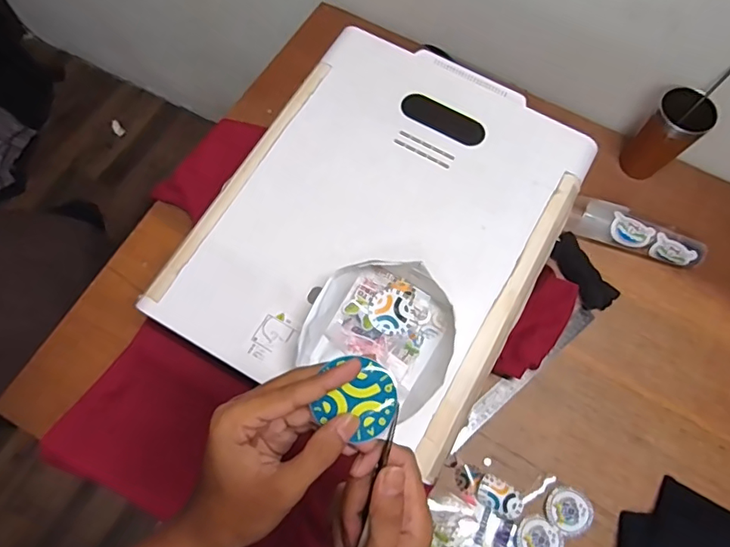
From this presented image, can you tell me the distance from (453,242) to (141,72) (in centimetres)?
169.9

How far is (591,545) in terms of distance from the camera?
679mm

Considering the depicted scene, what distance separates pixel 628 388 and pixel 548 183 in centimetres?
33.9

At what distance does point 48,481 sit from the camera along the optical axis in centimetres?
139.8

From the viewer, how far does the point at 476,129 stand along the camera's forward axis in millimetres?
696

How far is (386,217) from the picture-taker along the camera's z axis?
652 mm

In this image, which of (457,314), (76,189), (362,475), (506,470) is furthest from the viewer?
(76,189)

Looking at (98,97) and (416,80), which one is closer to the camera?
(416,80)

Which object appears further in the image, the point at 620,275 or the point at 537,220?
the point at 620,275

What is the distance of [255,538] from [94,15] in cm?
201.9

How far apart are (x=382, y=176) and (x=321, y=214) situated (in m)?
0.096

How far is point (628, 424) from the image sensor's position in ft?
2.413

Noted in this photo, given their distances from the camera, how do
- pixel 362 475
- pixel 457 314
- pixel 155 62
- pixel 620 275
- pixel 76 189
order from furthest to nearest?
pixel 155 62
pixel 76 189
pixel 620 275
pixel 457 314
pixel 362 475

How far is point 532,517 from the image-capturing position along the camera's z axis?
0.683 m

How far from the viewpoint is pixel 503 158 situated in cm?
67.8

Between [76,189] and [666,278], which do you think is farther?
[76,189]

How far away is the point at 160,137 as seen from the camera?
5.977ft

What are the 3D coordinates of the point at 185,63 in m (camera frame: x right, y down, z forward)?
(-0.669, -0.787, 1.895)

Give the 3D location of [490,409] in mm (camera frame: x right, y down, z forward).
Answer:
(182, 198, 737)

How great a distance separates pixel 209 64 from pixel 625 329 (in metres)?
1.730

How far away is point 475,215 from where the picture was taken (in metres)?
0.654

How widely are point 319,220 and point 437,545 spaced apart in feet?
1.502

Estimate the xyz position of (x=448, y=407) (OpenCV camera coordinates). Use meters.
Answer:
(0.096, 0.153, 0.577)
